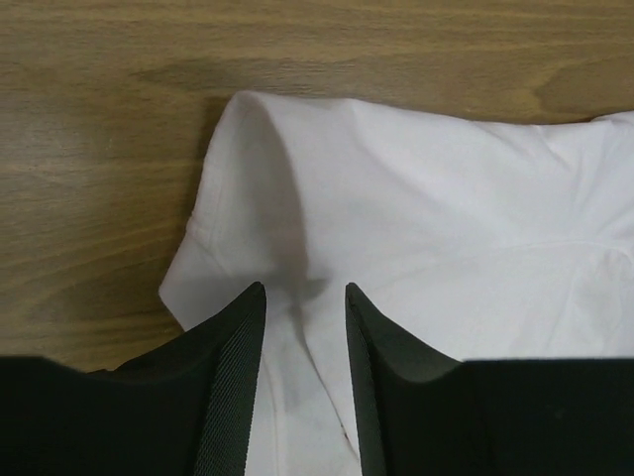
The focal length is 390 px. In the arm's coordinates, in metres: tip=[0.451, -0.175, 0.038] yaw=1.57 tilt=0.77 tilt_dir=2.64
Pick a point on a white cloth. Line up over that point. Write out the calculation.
White cloth: at (485, 233)
Going straight down, the gripper lands at: (289, 280)
Gap right in the picture ≈ 0.105 m
Gap up in the picture ≈ 0.012 m
Picture right, in the arm's axes = (cos(yaw), sin(yaw)) = (cos(1.57), sin(1.57)) = (0.001, 1.000)
Picture up, in the arm's axes = (-sin(yaw), cos(yaw)) = (-1.000, 0.001)
Move = gap right × picture right + gap up × picture up = 0.105 × (0.001, 1.000) + 0.012 × (-1.000, 0.001) = (-0.012, 0.105) m
Goal = tip + move = (0.451, -0.175) + (-0.012, 0.105) = (0.439, -0.070) m
Distance to move = √((-0.012)² + 0.105²) = 0.106 m
Lined up to begin with (within 0.02 m)? 0.106 ≥ 0.02, so no
